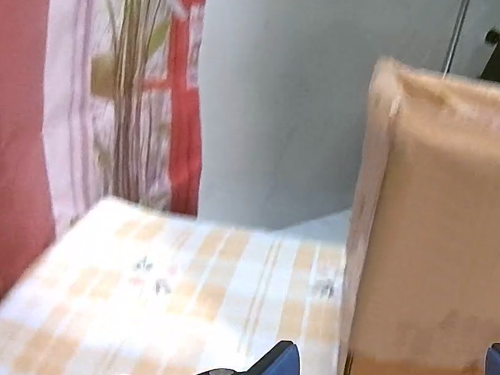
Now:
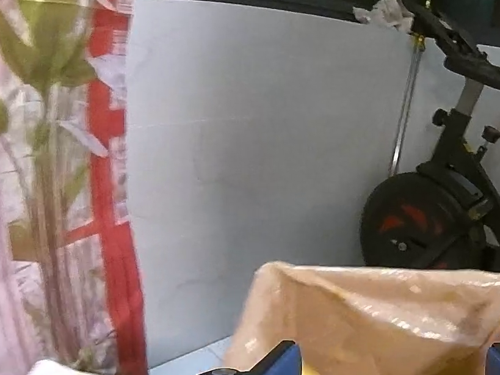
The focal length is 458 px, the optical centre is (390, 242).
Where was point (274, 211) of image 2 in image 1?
[325, 112]
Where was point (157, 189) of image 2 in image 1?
[216, 76]
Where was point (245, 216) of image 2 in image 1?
[297, 113]
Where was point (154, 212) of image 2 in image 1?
[211, 98]
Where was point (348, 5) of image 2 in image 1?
out of view
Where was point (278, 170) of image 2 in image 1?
[332, 72]
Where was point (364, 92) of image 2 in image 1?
[420, 9]
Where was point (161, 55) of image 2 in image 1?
out of view
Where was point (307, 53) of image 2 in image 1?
out of view
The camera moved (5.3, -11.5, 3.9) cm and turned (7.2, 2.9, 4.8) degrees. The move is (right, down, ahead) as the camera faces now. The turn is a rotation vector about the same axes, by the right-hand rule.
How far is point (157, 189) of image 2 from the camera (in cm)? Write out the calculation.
Match in image 1: (216, 76)
Lens distortion: too large to triangulate
Depth ~ 100.8 cm
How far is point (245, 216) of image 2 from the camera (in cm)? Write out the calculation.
Match in image 1: (297, 113)
Lens distortion: too large to triangulate
Depth ~ 127.1 cm
